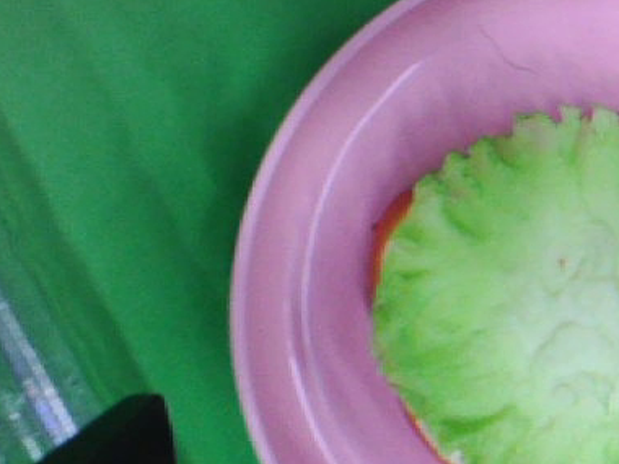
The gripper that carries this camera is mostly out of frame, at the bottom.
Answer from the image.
the plate @ column 614, row 23 L/R of the fingertips: right
approach-axis distance from the gripper tips to the plate @ column 614, row 23: 5.8 in
